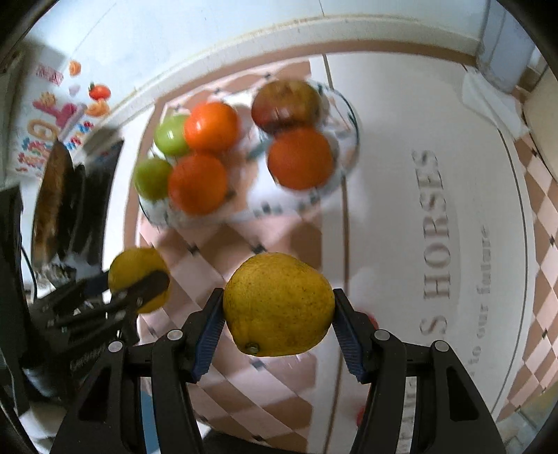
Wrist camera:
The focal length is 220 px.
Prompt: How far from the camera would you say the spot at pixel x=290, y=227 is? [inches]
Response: roughly 7.9 in

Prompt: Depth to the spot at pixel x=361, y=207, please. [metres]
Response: roughly 0.182 m

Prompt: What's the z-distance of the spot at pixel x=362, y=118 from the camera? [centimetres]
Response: roughly 19.0 cm

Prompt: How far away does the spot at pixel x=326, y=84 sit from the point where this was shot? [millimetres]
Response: roughly 208 mm

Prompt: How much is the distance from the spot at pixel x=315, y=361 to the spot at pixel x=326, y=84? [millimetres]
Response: roughly 305 mm

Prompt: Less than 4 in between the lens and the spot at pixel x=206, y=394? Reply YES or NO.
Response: NO

